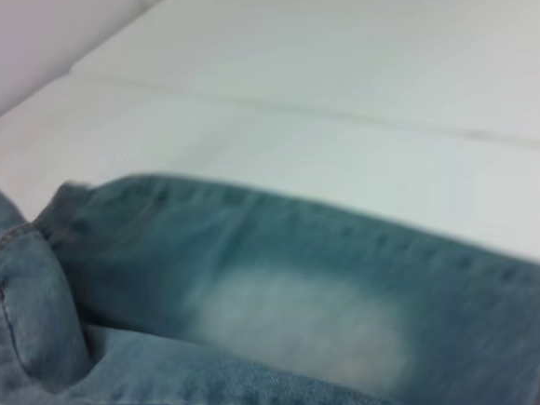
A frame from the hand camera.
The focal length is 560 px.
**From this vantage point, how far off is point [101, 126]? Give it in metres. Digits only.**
0.754

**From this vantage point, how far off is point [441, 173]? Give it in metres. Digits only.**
0.458

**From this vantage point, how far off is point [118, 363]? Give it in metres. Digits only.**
0.409

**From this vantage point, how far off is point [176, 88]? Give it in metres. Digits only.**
0.766

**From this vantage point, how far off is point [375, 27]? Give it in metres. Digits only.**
0.700

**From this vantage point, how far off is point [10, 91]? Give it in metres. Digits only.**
0.908

